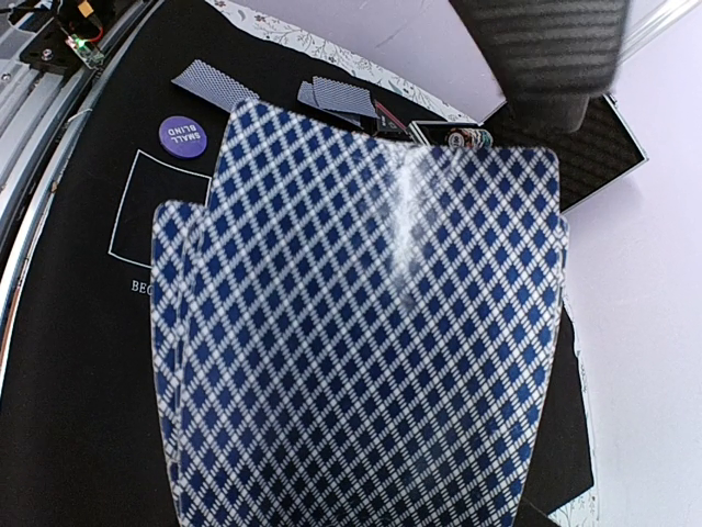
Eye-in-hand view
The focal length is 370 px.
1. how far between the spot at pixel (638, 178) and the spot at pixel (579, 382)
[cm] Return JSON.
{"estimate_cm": 35.4}
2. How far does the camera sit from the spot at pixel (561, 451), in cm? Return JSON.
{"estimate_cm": 40.8}
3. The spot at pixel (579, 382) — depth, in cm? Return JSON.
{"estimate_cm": 49.4}
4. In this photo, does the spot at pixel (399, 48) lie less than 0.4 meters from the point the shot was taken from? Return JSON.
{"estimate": false}
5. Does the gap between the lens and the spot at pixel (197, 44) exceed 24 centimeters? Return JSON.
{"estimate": true}
